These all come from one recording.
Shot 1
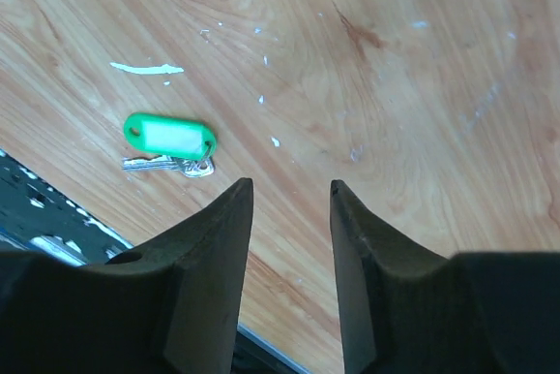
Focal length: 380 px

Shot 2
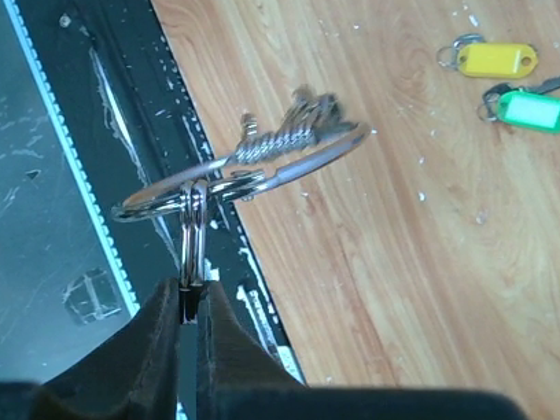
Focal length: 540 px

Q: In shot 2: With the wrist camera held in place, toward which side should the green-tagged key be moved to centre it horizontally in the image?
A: Left
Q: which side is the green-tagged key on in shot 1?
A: Left
